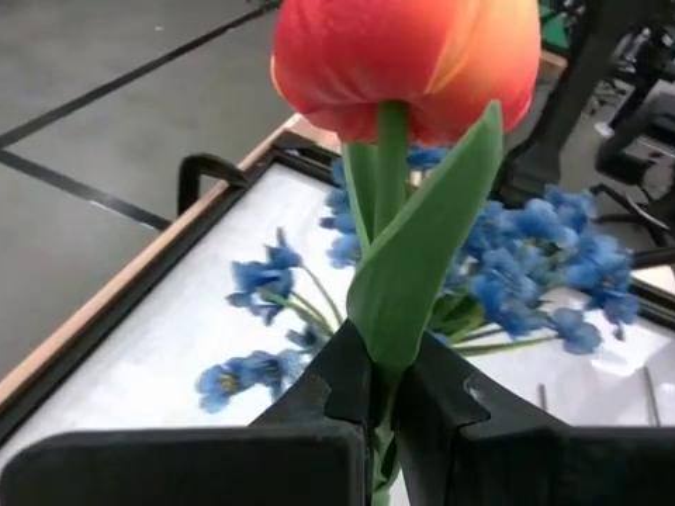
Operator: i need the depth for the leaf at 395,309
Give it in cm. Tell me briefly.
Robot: 8.0 centimetres from the camera.
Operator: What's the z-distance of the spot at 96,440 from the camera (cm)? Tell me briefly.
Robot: It's 3.5 centimetres away.
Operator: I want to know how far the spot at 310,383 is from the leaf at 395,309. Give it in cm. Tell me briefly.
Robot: My estimate is 2.0 centimetres.
